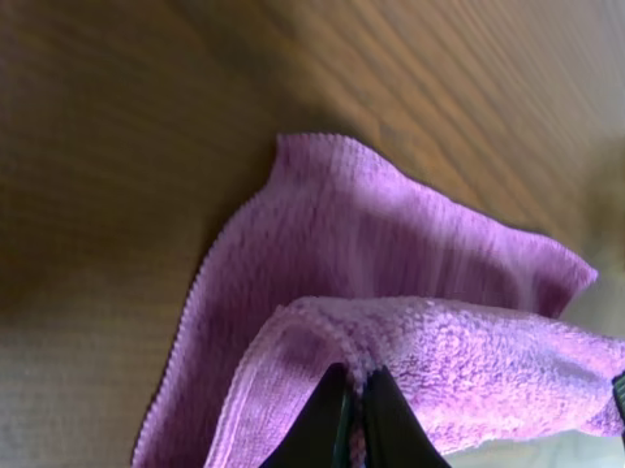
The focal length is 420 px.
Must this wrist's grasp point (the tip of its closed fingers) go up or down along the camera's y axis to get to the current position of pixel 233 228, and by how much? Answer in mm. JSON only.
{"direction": "up", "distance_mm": 36}

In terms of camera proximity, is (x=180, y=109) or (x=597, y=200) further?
(x=597, y=200)

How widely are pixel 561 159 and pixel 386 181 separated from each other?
0.217 metres

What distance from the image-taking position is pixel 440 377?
0.461 ft

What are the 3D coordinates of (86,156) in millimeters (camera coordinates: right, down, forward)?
(-58, -20, 114)

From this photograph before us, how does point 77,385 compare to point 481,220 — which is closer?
point 77,385

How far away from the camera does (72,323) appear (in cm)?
11.8

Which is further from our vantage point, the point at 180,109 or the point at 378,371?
the point at 180,109

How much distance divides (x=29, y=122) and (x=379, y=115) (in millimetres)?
122

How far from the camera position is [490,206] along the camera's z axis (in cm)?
25.2

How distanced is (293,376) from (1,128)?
0.306 ft

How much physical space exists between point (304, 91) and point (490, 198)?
0.152 m

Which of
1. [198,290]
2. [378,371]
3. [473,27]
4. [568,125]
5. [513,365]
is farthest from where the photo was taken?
[568,125]

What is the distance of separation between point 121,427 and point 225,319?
4.2cm

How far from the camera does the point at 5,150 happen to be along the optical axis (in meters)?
0.104

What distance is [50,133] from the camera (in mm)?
109

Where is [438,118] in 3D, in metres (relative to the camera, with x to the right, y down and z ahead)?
(0.063, -0.057, 0.205)

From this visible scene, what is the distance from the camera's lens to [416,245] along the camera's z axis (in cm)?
20.0

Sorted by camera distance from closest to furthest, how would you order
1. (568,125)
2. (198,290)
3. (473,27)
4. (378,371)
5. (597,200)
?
(378,371)
(198,290)
(473,27)
(568,125)
(597,200)

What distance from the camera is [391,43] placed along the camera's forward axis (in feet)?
0.580

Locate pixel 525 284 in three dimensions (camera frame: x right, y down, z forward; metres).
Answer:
(0.153, 0.036, 0.290)

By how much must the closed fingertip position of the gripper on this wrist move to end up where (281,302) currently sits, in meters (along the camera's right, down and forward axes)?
(-0.019, -0.009, 0.059)

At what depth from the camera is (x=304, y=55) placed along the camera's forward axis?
0.494ft

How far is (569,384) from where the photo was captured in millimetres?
195

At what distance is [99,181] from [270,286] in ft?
0.204

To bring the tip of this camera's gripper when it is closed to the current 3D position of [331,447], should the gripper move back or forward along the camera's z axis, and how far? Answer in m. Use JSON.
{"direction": "back", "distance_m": 0.036}

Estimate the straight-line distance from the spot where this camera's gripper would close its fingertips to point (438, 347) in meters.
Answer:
0.054
